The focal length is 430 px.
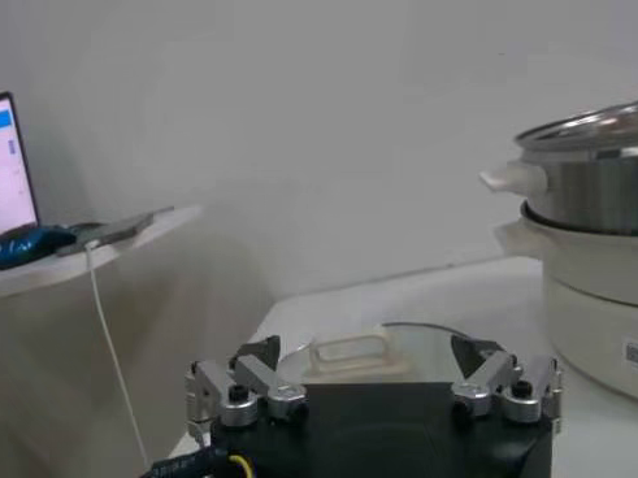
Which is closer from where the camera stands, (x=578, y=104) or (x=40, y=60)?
(x=578, y=104)

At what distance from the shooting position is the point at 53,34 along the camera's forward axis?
0.787 meters

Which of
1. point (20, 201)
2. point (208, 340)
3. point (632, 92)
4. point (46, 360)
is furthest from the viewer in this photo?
point (46, 360)

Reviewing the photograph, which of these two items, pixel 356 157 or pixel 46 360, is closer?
pixel 356 157

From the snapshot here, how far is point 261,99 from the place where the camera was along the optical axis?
735 millimetres

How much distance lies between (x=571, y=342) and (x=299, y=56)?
575 mm

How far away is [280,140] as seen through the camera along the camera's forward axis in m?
0.746

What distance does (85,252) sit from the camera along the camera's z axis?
429mm

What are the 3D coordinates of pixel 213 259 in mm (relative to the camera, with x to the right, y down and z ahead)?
(-199, 39, 830)

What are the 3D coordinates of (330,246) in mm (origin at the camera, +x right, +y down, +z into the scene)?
(22, 13, 775)

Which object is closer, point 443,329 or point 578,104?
point 443,329

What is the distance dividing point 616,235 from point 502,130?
0.425 m

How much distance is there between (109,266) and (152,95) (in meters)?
0.351

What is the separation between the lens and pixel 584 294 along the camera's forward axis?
337mm

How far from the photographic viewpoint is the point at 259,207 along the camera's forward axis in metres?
0.785

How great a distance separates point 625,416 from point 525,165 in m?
0.214

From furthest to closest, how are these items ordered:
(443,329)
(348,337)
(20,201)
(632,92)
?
(20,201), (632,92), (443,329), (348,337)

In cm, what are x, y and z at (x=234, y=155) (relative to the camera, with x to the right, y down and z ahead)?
(-14.8, -14.8, 77.0)

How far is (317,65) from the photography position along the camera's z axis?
0.702 m

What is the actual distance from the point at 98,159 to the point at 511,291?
761mm

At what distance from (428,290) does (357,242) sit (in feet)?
0.520

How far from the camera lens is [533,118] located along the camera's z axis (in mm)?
653

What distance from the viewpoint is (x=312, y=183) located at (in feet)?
2.471
